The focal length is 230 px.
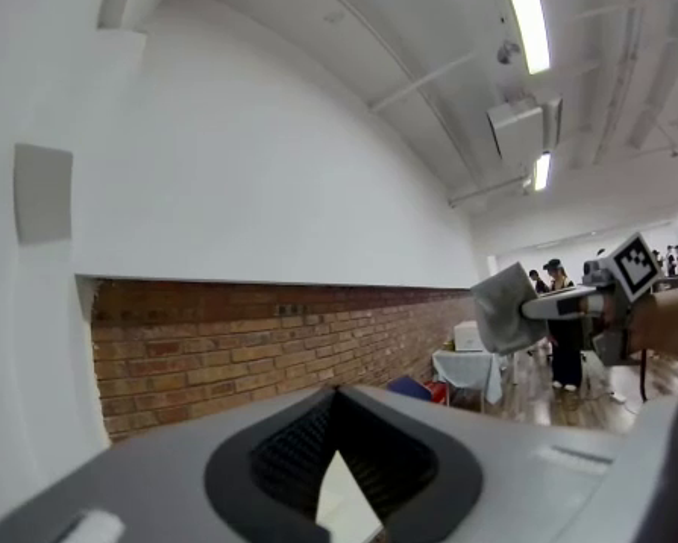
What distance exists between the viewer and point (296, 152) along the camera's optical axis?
41.91 inches

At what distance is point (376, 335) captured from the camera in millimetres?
1525

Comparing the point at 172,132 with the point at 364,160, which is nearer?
the point at 172,132

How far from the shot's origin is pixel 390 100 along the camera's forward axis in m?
1.73

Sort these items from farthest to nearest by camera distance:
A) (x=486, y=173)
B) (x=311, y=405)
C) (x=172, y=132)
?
1. (x=486, y=173)
2. (x=172, y=132)
3. (x=311, y=405)

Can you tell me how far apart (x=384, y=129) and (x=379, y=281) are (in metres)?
1.58

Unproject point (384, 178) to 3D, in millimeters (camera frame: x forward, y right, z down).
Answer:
(1748, 365, -744)

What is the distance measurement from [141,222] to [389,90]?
7.083 feet

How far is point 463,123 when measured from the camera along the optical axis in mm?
2348

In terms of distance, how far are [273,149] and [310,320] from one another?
33.21 inches

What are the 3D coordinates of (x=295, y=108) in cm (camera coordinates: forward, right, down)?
(112.2, -23.6, -92.0)

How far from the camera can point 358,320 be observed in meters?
1.41

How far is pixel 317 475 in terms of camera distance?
3.35 inches

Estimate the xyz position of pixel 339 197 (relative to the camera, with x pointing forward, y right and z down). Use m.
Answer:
(1.250, 0.002, -0.412)

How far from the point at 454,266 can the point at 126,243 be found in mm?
3190

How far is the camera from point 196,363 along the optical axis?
2.283 feet

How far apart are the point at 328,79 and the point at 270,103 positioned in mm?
825

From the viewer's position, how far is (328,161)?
1247mm

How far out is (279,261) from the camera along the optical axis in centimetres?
88.0

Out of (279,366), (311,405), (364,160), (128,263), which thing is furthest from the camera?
(364,160)

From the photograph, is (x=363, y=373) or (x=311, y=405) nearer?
(x=311, y=405)

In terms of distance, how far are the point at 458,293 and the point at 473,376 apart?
1713 mm

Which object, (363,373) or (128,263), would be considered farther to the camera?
(363,373)
